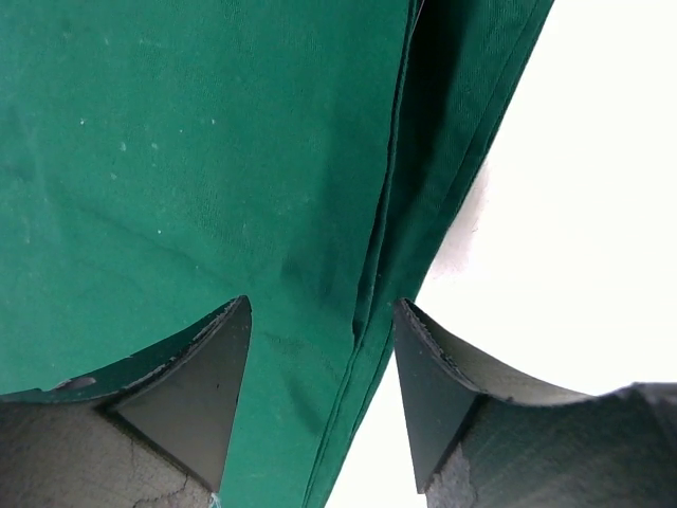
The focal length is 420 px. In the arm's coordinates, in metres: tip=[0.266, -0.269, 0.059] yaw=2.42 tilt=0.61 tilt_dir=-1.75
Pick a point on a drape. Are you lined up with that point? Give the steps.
Drape: pixel (189, 160)
Going straight down, the gripper lands at: (352, 268)
Gap right in the picture: about -0.077 m
Gap up in the picture: about 0.042 m
Picture right, in the arm's axes = (cos(yaw), sin(yaw)) = (cos(2.42), sin(2.42)) = (-0.751, 0.661)
Picture up, in the arm's axes = (-sin(yaw), cos(yaw)) = (-0.661, -0.751)
Move = gap right * picture right + gap up * picture up = -0.077 * (-0.751, 0.661) + 0.042 * (-0.661, -0.751) = (0.030, -0.082) m
Target = tip + move = (0.266, -0.269) + (0.030, -0.082) = (0.296, -0.351) m
Length of the move = sqrt(0.030^2 + (-0.082)^2) = 0.087 m
Lined up (within 0.02 m)? 0.087 >= 0.02, so no
